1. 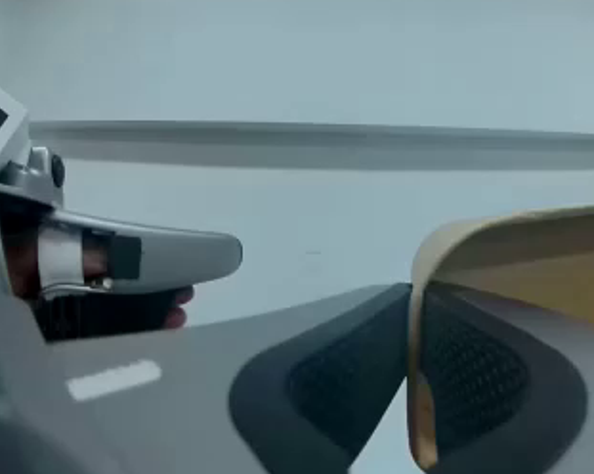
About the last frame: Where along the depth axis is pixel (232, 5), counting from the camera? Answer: 44.0 inches, roughly.
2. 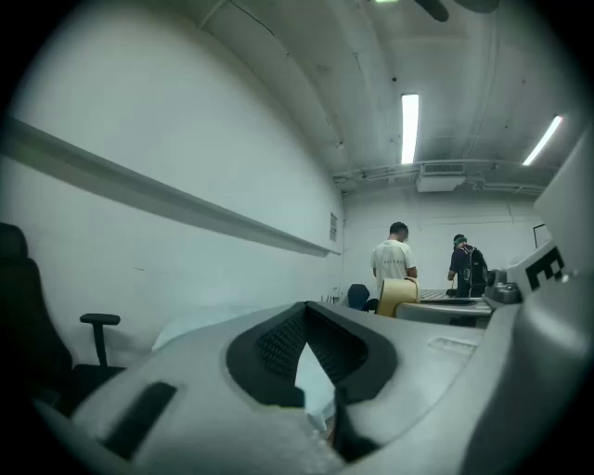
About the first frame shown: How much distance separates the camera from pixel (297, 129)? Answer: 45.6 inches or so.
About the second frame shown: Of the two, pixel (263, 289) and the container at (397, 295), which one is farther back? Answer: Pixel (263, 289) sits farther back.
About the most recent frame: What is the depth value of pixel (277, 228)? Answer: 54.3 inches, roughly.
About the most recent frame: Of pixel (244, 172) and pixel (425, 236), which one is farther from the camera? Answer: Looks like pixel (425, 236).
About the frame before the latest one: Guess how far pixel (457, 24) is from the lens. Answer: It's roughly 35.0 inches from the lens.
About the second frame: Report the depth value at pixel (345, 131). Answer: 73.7 inches or so.
